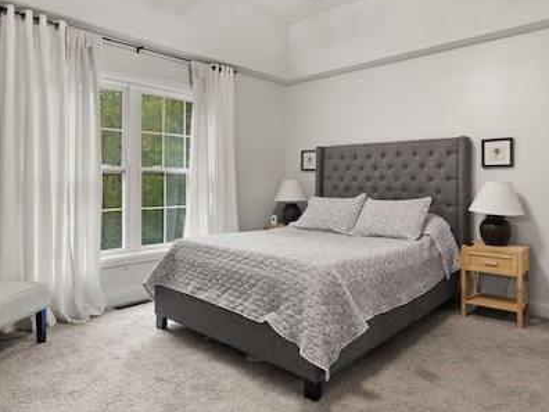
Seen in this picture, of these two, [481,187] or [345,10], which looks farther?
[345,10]

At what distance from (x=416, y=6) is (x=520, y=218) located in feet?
7.27

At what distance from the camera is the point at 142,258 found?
4071mm

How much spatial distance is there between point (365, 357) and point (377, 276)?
548mm

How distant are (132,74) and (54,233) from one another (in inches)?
62.9

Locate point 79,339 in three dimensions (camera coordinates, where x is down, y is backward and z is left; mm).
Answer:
(960, -3084, 1400)

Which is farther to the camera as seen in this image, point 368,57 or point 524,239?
point 368,57

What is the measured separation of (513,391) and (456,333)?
0.86 m

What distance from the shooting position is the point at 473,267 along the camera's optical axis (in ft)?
10.6

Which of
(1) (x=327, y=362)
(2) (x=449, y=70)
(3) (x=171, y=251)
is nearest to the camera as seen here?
(1) (x=327, y=362)

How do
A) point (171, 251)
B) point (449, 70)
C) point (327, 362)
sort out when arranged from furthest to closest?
1. point (449, 70)
2. point (171, 251)
3. point (327, 362)

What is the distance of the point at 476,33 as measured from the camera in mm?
3344

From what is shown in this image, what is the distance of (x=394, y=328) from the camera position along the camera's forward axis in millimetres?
2657

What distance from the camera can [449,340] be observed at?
284cm

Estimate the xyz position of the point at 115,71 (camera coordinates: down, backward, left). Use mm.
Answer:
(-1240, -3754, 1440)

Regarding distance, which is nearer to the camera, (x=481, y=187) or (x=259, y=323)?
(x=259, y=323)

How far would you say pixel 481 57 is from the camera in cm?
349

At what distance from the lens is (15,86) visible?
10.4 ft

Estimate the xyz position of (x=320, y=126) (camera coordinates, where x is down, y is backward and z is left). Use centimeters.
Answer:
(-98, -484, -58)

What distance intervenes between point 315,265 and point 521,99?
2529 millimetres

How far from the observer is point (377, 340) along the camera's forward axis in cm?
250

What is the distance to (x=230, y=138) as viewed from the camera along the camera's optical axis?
4498 millimetres

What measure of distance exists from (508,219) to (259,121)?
2.98 m
